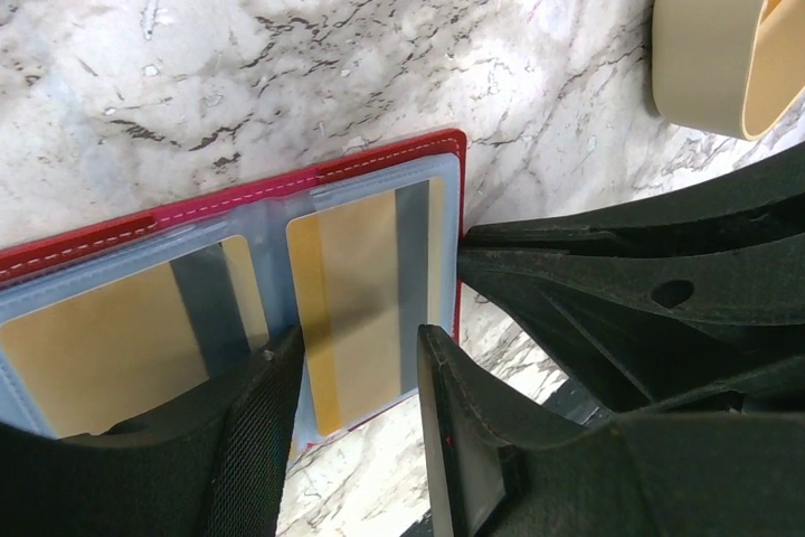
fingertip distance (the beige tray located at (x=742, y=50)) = 178 mm.
